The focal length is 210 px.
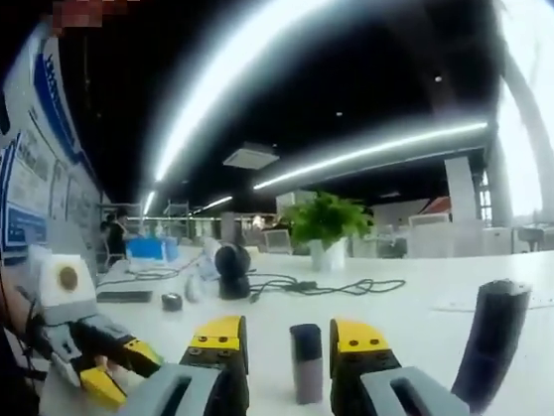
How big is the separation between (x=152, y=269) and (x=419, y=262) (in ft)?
3.890

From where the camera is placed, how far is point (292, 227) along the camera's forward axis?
0.802 metres

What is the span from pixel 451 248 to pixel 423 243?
0.193 m

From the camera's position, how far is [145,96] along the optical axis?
2.062 m

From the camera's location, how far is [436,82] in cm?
172.5

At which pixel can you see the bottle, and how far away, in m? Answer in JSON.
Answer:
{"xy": [306, 362], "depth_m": 0.132}

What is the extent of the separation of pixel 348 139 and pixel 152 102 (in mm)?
3236

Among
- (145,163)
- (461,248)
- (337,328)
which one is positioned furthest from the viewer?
(145,163)

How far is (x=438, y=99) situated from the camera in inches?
79.20

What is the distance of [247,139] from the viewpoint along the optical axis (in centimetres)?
353.9

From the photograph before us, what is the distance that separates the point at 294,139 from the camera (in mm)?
3577

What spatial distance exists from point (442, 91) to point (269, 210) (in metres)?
4.610

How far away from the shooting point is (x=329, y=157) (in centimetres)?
404.2

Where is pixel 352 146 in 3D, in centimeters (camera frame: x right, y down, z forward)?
(140.8, -118.0, 366.9)

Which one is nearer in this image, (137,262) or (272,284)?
(272,284)

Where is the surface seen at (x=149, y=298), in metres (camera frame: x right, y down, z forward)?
(-0.332, 0.221, 0.428)

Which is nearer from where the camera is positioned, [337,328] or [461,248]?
[337,328]

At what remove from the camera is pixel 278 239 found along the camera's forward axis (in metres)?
3.419
